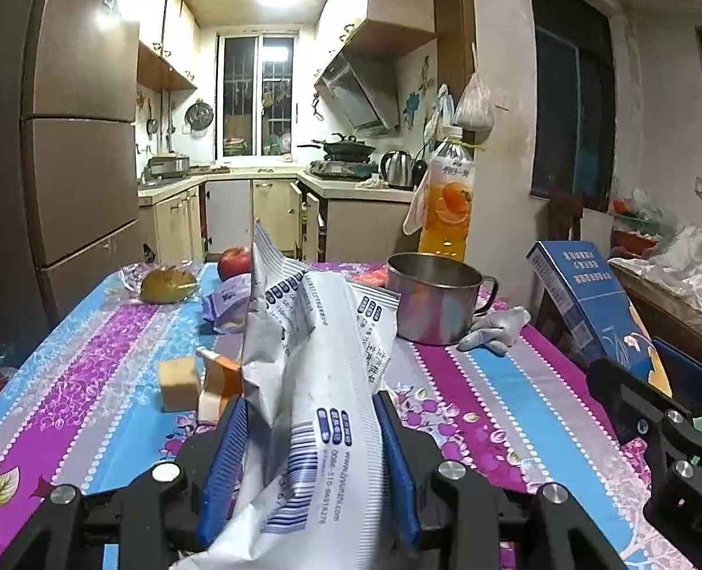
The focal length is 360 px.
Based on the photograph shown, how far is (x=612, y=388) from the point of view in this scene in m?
0.109

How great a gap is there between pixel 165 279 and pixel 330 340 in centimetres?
51.3

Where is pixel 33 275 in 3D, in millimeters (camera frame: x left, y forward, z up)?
(734, 586, 44)

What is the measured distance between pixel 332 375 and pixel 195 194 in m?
2.631

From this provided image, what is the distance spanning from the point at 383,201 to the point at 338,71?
1.220 meters

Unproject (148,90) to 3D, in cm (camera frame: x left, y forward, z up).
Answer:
(170.2, 242.3, 178.1)

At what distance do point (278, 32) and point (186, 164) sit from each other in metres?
1.666

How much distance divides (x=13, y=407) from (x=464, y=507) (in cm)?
44.9

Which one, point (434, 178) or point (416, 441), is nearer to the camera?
point (416, 441)

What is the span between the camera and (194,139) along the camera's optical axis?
3.038m

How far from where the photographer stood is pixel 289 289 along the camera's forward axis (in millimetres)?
129

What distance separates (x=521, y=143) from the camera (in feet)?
4.772

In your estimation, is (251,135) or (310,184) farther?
(251,135)

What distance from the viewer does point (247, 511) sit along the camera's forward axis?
0.072 meters

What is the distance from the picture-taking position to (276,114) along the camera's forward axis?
10.811ft

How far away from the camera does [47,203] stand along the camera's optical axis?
1.883ft

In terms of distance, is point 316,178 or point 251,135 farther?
point 251,135

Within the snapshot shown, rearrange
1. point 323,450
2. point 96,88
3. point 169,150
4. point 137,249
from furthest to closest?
point 169,150 > point 137,249 > point 96,88 > point 323,450

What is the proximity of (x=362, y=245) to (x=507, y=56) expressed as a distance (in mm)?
1204

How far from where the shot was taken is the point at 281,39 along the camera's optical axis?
2.974 metres

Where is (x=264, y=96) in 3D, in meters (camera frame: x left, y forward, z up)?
(0.822, 3.186, 1.944)

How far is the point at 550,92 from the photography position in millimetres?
1450

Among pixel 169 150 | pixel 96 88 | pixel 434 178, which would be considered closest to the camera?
pixel 434 178
